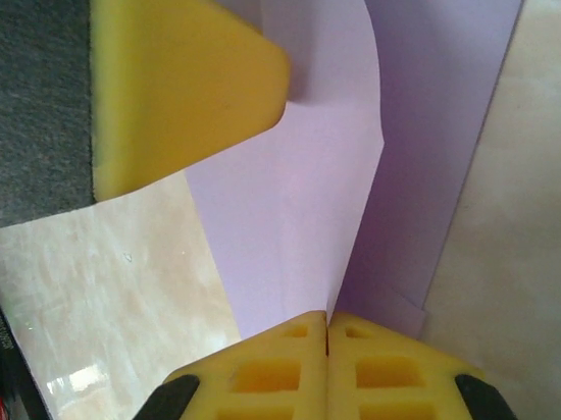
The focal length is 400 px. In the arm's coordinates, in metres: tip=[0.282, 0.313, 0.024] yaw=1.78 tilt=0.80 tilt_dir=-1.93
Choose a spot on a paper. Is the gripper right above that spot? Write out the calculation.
Paper: at (279, 198)
Going straight down, the gripper lands at: (357, 317)
Error right in the image ≈ -0.028 m
Error up in the image ≈ 0.029 m
Image right, in the arm's axes = (cos(yaw), sin(yaw)) = (cos(1.78), sin(1.78)) = (-0.208, 0.978)
Image up, in the arm's axes = (-sin(yaw), cos(yaw)) = (-0.978, -0.208)
Move = error right × image right + error up × image up = -0.028 × (-0.208, 0.978) + 0.029 × (-0.978, -0.208) = (-0.023, -0.033) m
Goal = tip + move = (0.282, 0.313) + (-0.023, -0.033) = (0.259, 0.280) m
Distance to move = √((-0.023)² + (-0.033)²) = 0.040 m
Lined up (within 0.02 m)? 0.040 ≥ 0.02, so no
